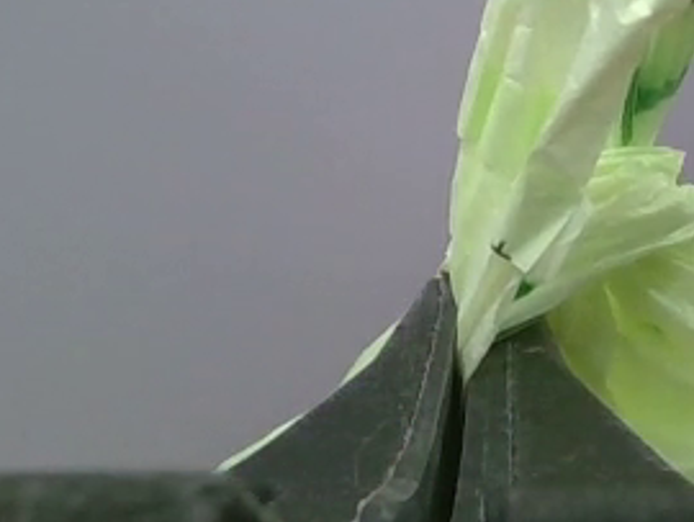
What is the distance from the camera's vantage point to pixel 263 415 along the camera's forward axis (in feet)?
2.024

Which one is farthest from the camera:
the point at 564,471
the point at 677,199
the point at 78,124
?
the point at 78,124

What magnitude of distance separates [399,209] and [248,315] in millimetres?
107

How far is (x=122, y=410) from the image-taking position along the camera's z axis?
1.882ft

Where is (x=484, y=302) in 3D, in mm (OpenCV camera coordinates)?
(16, 5, 115)

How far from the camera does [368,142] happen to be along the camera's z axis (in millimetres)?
578

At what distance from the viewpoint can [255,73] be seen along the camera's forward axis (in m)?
0.530

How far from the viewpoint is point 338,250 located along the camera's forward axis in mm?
596

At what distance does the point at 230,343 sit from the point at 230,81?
0.492ft

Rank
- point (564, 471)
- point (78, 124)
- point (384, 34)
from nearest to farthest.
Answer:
point (564, 471) < point (78, 124) < point (384, 34)

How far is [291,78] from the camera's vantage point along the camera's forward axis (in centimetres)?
54.0

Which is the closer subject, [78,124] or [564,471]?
[564,471]

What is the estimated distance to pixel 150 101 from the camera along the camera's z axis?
0.512 metres

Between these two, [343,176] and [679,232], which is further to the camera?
[343,176]

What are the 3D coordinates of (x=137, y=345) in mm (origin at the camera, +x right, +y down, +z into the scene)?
(-108, 43, 561)

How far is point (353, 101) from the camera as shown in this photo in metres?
0.563

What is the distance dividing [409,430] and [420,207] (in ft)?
1.721

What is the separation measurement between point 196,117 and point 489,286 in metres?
0.427

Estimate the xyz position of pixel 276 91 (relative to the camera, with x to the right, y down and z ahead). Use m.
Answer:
(-0.036, -0.090, 0.539)

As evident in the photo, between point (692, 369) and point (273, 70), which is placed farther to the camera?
point (273, 70)

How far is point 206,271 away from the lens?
562 millimetres

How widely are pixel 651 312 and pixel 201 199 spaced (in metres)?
0.430

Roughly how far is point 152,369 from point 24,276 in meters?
0.088
